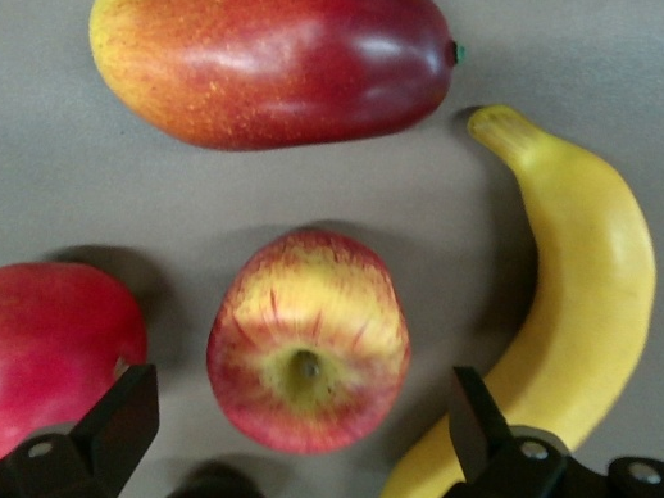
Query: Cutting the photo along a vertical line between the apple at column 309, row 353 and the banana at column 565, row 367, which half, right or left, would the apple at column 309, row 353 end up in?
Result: left
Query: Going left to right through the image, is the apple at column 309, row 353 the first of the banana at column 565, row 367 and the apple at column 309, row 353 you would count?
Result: yes
